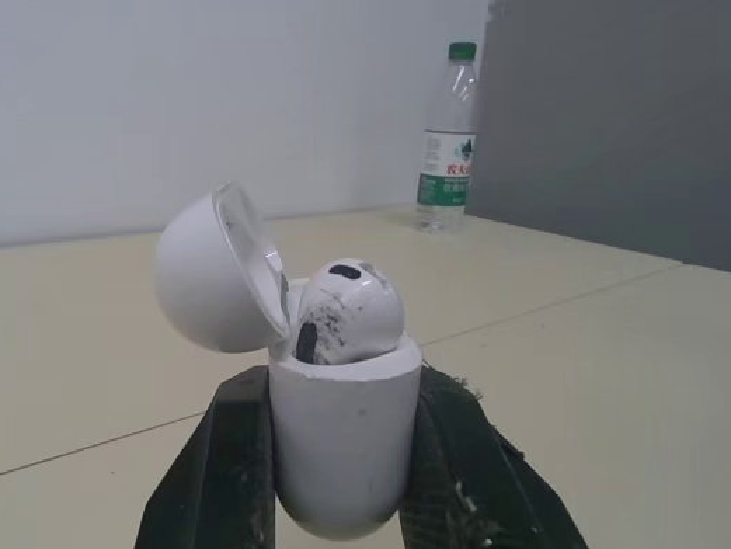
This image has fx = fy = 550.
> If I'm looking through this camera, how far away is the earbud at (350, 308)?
About 71 mm.
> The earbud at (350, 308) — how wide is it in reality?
About 14 mm.
